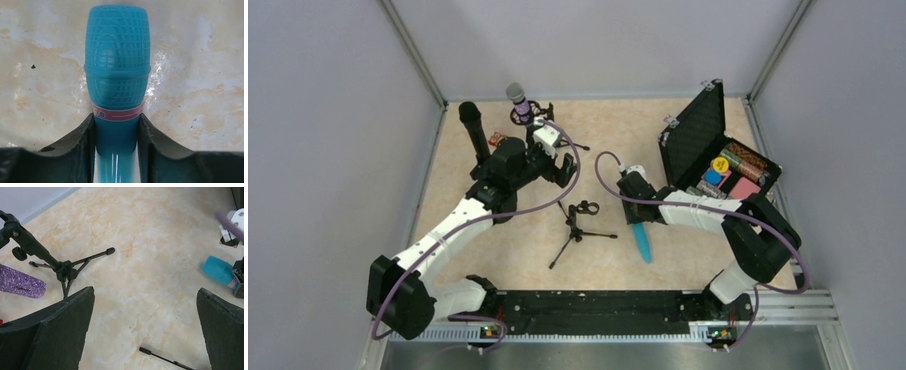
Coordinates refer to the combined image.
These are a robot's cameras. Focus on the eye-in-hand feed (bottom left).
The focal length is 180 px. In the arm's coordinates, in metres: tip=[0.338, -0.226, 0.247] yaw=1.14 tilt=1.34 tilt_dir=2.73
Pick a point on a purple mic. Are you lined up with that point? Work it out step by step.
Purple mic: pixel (8, 279)
Going straight down, the gripper lands at: (152, 332)
Offset right in the image ≈ -0.213 m
Offset up in the image ≈ 0.059 m
Image right, in the arm's axes = (cos(yaw), sin(yaw)) = (cos(1.14), sin(1.14)) = (0.418, 0.909)
Image up, in the arm's axes = (-sin(yaw), cos(yaw)) = (-0.909, 0.418)
Move = offset right × image right + offset up × image up = -0.213 × (0.418, 0.909) + 0.059 × (-0.909, 0.418) = (-0.143, -0.169) m
Goal = tip + move = (0.338, -0.226) + (-0.143, -0.169) = (0.195, -0.395) m
Length of the move = √((-0.143)² + (-0.169)²) = 0.221 m
Lined up (within 0.02 m)? 0.221 ≥ 0.02, so no
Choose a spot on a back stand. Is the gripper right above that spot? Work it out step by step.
Back stand: pixel (46, 256)
Going straight down, the gripper lands at: (152, 332)
Offset right in the image ≈ -0.165 m
Offset up in the image ≈ 0.101 m
Image right, in the arm's axes = (cos(yaw), sin(yaw)) = (cos(1.14), sin(1.14)) = (0.418, 0.909)
Image up, in the arm's axes = (-sin(yaw), cos(yaw)) = (-0.909, 0.418)
Move = offset right × image right + offset up × image up = -0.165 × (0.418, 0.909) + 0.101 × (-0.909, 0.418) = (-0.161, -0.108) m
Goal = tip + move = (0.338, -0.226) + (-0.161, -0.108) = (0.177, -0.334) m
Length of the move = √((-0.161)² + (-0.108)²) = 0.194 m
Lined up (within 0.02 m)? 0.194 ≥ 0.02, so no
